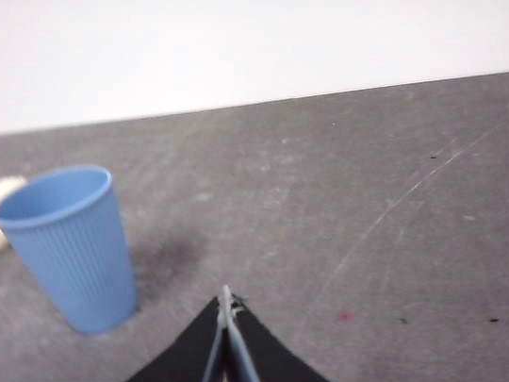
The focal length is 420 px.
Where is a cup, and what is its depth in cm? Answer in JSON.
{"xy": [60, 222], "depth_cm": 26.7}
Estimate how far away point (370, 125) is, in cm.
56.6
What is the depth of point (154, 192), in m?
0.523
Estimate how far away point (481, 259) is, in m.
0.315
